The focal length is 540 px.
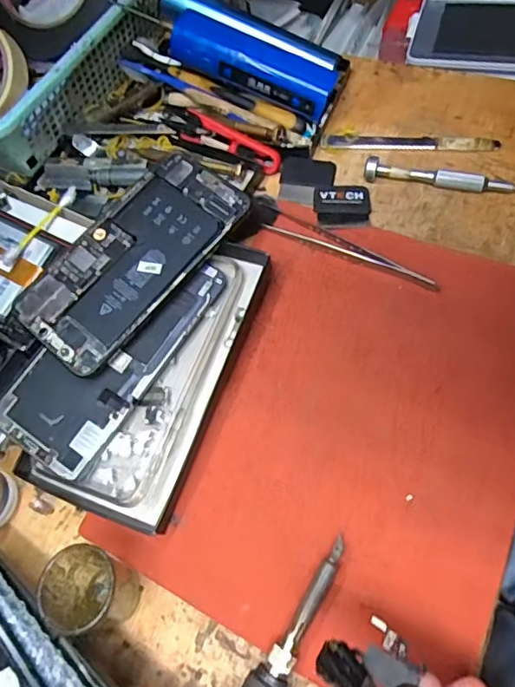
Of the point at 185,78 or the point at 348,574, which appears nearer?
the point at 348,574

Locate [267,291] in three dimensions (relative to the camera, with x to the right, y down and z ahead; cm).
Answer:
(0.6, -3.5, 35.7)

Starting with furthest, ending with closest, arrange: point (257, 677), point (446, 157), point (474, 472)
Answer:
1. point (446, 157)
2. point (474, 472)
3. point (257, 677)

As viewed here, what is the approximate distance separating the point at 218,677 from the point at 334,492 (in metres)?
0.10

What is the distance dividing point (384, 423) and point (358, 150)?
0.696 feet

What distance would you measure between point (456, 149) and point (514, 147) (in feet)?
0.13

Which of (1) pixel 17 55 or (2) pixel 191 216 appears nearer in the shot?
(2) pixel 191 216

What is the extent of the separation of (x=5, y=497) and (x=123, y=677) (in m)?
0.11

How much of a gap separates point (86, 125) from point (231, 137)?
119mm

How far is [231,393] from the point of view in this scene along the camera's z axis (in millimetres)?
330

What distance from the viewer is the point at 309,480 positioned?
0.30 meters

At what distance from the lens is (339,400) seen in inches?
12.57

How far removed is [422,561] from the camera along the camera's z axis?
10.82 inches

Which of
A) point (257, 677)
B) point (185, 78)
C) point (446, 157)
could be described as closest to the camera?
point (257, 677)

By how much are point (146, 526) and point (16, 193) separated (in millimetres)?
260

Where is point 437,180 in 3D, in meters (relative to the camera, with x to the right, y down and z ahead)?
(0.125, -0.114, 0.375)

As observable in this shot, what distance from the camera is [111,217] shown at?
35.4 centimetres

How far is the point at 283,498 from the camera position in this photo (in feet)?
0.98

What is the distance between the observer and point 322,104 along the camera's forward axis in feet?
1.31

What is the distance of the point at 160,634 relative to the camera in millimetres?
285

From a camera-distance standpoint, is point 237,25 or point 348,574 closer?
point 348,574

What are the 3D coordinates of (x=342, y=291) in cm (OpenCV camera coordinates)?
(5.5, -3.4, 35.2)

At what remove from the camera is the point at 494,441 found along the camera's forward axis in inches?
11.67
